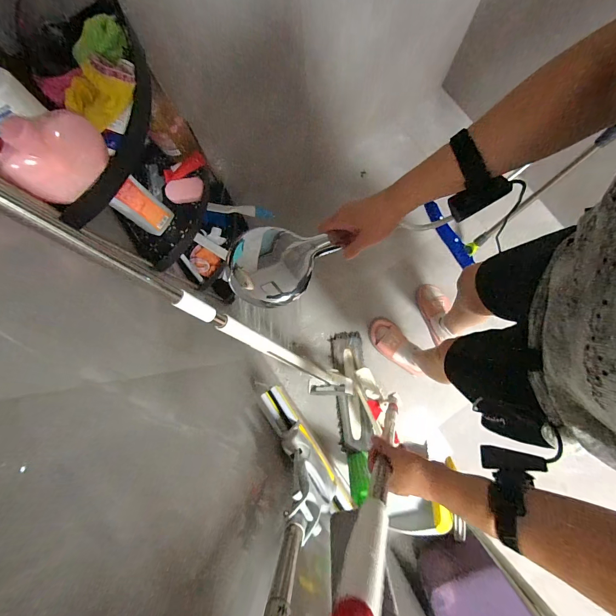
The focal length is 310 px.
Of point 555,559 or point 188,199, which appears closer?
point 555,559

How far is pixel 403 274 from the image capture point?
134.0cm

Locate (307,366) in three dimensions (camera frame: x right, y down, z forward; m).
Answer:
(-0.001, 0.158, 0.831)

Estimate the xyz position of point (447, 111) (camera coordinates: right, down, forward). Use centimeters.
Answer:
(66.2, -93.2, 147.3)

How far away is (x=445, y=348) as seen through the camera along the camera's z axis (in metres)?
0.80

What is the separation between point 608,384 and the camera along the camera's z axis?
8.24 inches

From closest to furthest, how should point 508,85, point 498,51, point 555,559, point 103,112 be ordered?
point 555,559
point 103,112
point 498,51
point 508,85

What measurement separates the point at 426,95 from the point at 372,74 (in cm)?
31.4

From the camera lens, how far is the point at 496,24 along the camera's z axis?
3.797 feet

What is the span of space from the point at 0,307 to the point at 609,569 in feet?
1.95

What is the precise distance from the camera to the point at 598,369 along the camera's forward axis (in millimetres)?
216

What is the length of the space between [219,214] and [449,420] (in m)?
1.15

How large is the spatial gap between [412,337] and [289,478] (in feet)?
2.70

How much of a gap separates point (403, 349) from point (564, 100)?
0.98 m

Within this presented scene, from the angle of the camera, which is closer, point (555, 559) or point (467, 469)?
point (555, 559)

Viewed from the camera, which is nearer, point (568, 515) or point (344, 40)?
point (568, 515)

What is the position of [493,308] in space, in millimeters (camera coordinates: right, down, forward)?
(440, 1, 736)

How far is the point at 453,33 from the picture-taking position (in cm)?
117.5

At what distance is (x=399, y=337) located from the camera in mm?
1224

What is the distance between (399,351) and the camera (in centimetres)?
119.8

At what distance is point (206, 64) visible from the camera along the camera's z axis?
1.05 metres

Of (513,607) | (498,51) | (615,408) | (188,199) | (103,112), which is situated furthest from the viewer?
(498,51)

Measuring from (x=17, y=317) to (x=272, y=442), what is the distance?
58.4cm
